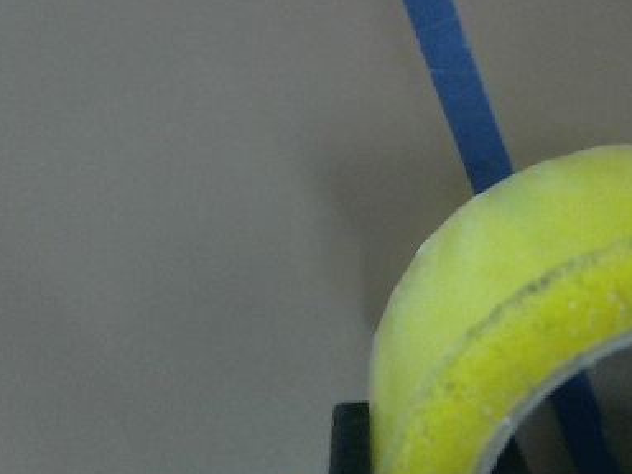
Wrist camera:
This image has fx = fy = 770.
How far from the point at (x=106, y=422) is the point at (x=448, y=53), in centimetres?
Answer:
12.2cm.
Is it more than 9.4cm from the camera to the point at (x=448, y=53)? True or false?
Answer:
True.
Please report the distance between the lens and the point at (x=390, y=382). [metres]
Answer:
0.138m.
